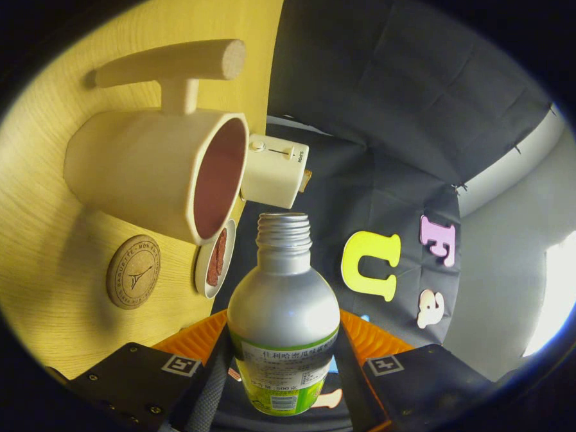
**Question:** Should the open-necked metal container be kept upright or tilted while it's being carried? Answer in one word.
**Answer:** Upright

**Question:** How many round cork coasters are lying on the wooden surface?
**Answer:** Just one

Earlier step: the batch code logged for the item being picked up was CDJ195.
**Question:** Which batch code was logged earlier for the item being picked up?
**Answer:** The batch code logged was CDJ195.

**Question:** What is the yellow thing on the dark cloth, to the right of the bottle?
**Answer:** A letter U

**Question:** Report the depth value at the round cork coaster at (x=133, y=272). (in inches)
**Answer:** 6.3 inches

